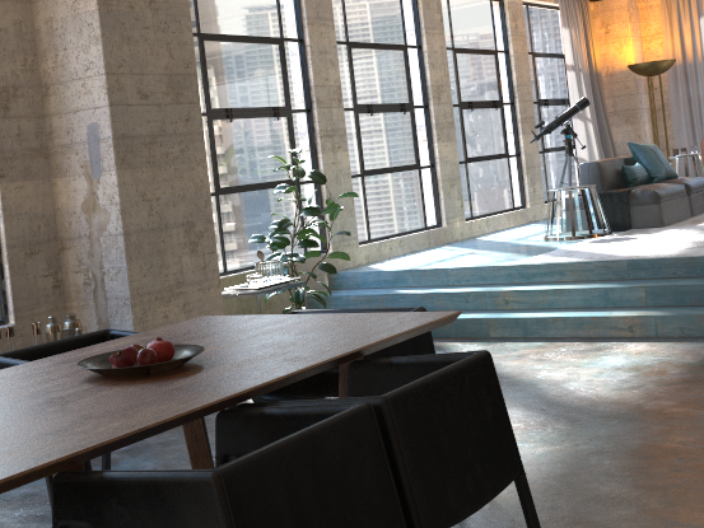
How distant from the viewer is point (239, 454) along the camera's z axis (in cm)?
328

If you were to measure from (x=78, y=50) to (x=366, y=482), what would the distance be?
15.5 feet

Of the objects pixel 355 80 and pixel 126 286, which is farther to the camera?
pixel 355 80

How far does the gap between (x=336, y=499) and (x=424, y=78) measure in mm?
9328

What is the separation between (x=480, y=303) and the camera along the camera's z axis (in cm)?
882

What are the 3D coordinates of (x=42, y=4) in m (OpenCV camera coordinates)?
(-1.98, -1.66, 7.01)

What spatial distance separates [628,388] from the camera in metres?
6.36

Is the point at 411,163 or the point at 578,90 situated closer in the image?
the point at 411,163

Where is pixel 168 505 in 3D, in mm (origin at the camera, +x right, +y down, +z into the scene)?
(-414, 544, 2556)

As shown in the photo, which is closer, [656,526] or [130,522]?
[130,522]

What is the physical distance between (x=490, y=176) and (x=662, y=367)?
6.44 metres

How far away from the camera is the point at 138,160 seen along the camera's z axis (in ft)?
23.1

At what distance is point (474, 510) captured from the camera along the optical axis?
336 centimetres

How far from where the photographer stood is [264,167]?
30.5 feet

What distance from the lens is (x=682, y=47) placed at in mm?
15824

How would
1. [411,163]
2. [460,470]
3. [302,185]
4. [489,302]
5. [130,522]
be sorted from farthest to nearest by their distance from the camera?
[411,163]
[302,185]
[489,302]
[460,470]
[130,522]

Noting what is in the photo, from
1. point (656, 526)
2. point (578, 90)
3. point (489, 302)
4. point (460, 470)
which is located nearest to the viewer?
point (460, 470)

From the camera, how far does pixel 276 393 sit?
192 inches

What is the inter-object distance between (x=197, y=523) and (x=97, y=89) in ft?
15.7

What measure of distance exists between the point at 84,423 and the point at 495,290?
5998 millimetres

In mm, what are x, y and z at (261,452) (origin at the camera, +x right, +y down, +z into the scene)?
(-210, 434, 2634)

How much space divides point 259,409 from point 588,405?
3196 mm

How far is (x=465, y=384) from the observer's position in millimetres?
3490
